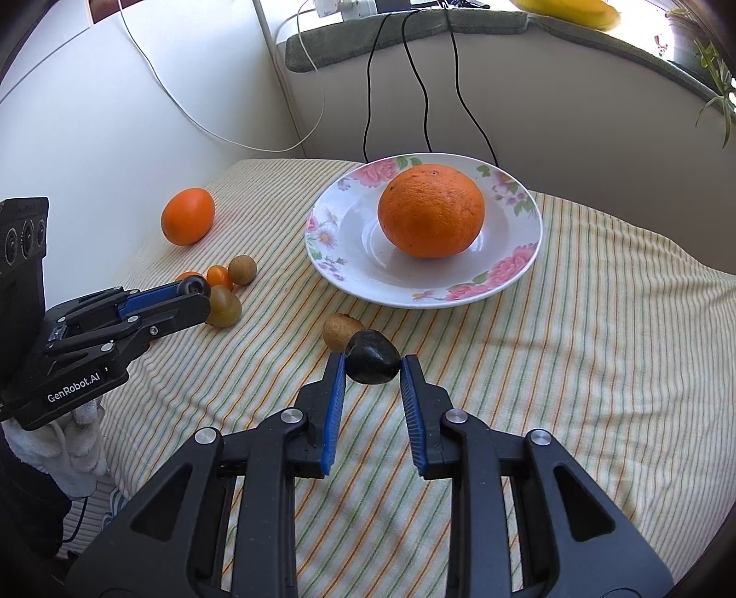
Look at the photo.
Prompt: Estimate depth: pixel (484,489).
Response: approximately 4.6 cm

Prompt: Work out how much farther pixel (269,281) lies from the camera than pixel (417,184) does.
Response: approximately 6.5 cm

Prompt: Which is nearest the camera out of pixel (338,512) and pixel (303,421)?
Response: pixel (303,421)

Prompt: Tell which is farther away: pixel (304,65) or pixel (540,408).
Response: pixel (304,65)

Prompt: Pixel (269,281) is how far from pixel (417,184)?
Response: approximately 14.3 cm

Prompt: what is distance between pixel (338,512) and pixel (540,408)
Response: approximately 12.3 cm

